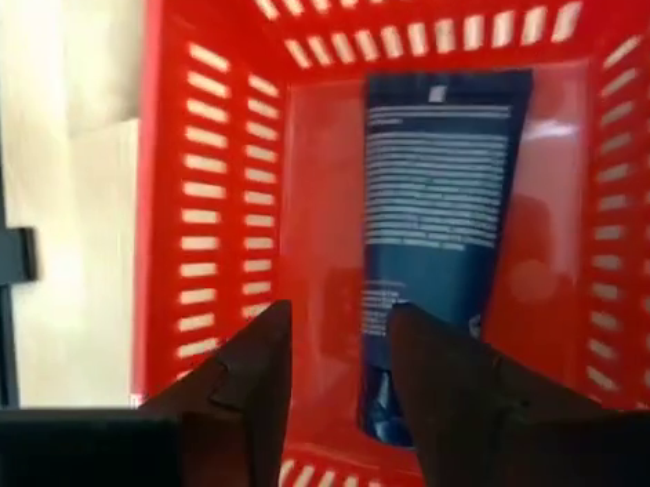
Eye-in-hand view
Aligning with the dark blue tube at (438, 226). Lateral correction? Vertical correction?
a: left: 3.2 cm, then up: 1.3 cm
b: right: 3.2 cm, then up: 1.3 cm
-> b
Tell me whether the jaws would still fall short of the dark blue tube at (438, 226) once pushed 2 cm along their axis.
a: Yes
b: No
-> a
